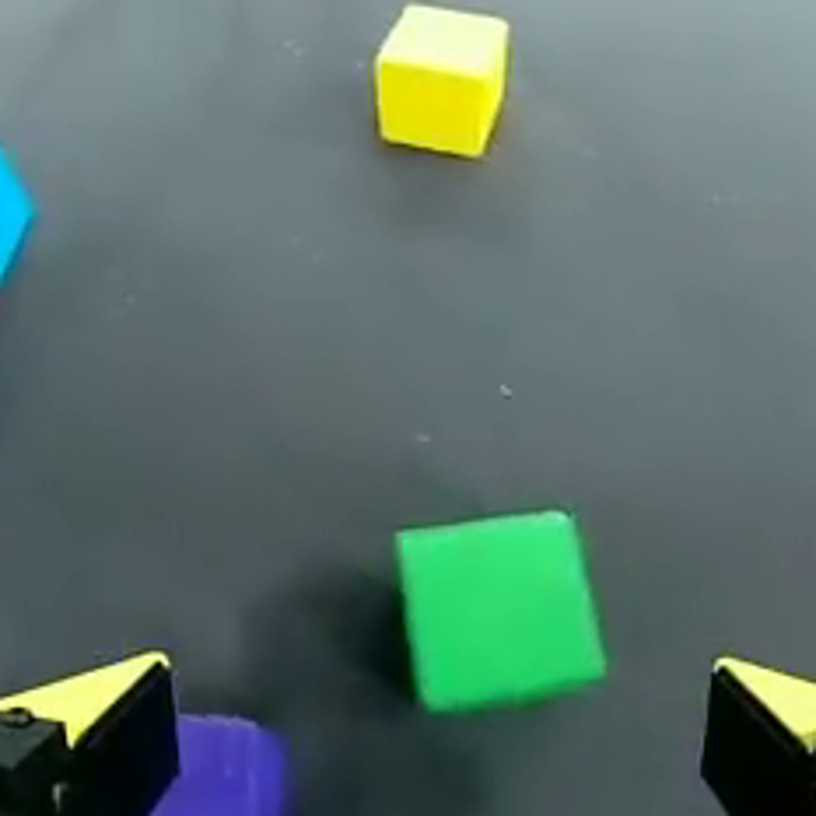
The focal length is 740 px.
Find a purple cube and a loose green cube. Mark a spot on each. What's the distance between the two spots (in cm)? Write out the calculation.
Purple cube: at (211, 800), depth ~ 10.3 cm
Loose green cube: at (499, 614), depth ~ 11.9 cm
Difference in the image plane ~ 5.5 cm
Depth difference = 11.9 - 10.3 = 1.6 cm
Distance = sqrt(difference in the image plane**2 + depth difference**2) = sqrt(5.5**2 + 1.6**2) = 5.7 cm
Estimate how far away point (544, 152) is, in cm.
21.0
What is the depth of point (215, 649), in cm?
14.3
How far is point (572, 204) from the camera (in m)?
0.20
